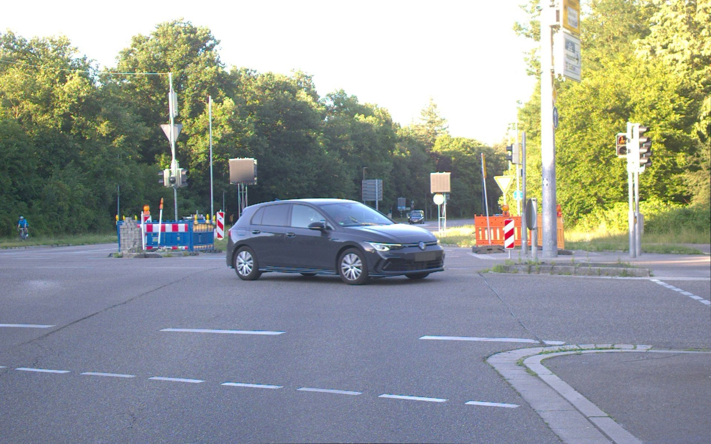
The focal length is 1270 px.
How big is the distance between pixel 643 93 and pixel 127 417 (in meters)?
54.7

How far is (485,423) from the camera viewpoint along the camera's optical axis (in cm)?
855

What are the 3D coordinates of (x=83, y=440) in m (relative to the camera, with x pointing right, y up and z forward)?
(-1.70, -1.40, 7.98)

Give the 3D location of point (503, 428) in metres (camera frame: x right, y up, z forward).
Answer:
(1.00, -1.39, 8.39)

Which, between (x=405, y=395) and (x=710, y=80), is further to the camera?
(x=710, y=80)

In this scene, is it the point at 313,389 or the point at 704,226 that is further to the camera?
the point at 704,226

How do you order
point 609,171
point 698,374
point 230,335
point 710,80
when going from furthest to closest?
point 710,80 → point 609,171 → point 230,335 → point 698,374

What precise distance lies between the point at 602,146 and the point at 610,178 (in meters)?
1.57

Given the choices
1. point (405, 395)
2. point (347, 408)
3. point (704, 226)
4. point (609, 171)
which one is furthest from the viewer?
point (609, 171)

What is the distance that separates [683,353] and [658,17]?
7000cm

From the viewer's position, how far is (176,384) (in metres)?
10.3

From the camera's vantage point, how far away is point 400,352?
482 inches

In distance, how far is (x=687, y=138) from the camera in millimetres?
63142

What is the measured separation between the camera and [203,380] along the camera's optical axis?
10.5 meters

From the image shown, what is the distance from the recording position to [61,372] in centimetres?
1116

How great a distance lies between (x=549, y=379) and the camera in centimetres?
1053

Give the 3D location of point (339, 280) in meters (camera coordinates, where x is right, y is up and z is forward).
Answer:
(-0.24, -1.04, 21.08)

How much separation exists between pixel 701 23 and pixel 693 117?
6134 mm

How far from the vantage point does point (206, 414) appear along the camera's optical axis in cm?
884

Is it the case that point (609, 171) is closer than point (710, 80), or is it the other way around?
point (609, 171)

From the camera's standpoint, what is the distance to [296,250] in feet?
71.7

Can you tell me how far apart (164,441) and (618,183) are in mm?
53389

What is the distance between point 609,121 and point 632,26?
17615 millimetres
